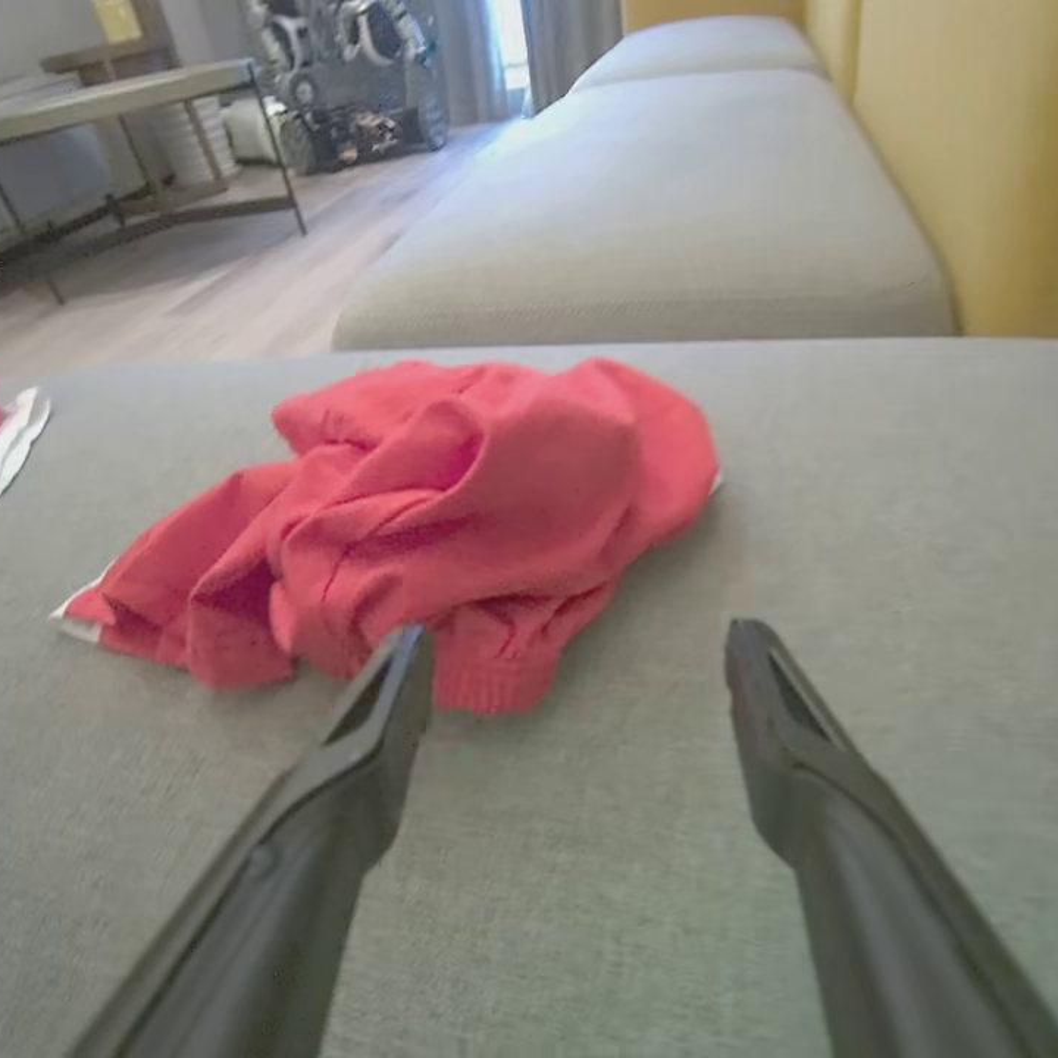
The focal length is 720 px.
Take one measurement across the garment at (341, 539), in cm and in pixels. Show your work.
Real span ≈ 19.0 cm
Edges: (134, 543), (675, 535)
Span in pixels = sqrt((675 - 134)^2 + (543 - 535)^2) = 541 px
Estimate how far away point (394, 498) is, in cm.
19.3
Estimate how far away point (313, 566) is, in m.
0.194
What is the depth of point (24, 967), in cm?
19.8
